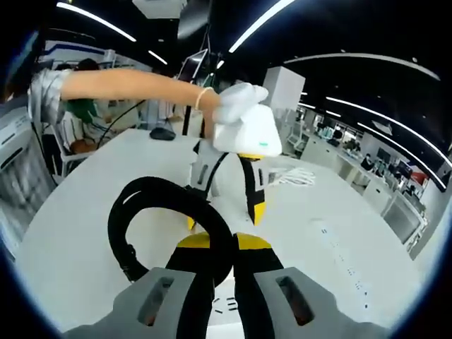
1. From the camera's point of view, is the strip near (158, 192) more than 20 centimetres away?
no
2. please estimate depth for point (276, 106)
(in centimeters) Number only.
413.4
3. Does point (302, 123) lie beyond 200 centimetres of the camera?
yes
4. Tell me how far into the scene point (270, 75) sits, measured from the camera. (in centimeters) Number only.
408.6
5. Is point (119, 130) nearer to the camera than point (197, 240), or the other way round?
point (197, 240)
